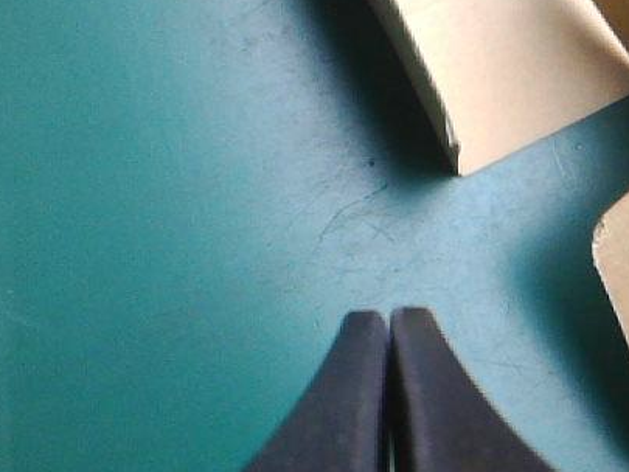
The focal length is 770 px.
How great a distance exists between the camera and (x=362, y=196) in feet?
1.140

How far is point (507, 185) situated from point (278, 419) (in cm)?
14.4

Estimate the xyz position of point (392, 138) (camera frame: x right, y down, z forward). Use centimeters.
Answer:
(3.6, -4.5, 35.1)

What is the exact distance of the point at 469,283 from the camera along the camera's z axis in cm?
34.3

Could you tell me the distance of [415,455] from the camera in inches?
3.15

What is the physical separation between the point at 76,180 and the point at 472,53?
18.9cm

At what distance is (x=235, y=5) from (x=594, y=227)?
197 millimetres

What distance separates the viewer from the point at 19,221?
1.135 feet

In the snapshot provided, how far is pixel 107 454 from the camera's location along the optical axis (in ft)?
1.098

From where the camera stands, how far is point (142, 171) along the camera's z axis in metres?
0.348

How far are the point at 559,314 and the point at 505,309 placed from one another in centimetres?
2.5

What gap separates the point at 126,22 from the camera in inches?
14.04

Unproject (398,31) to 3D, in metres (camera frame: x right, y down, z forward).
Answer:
(0.036, -0.089, 0.326)

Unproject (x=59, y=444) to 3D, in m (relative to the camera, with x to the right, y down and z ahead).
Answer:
(-0.102, 0.084, 0.335)

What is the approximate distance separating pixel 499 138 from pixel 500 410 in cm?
12.1

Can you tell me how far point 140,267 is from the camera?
1.127 feet

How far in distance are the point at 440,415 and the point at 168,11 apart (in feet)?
1.015

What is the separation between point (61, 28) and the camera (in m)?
0.356
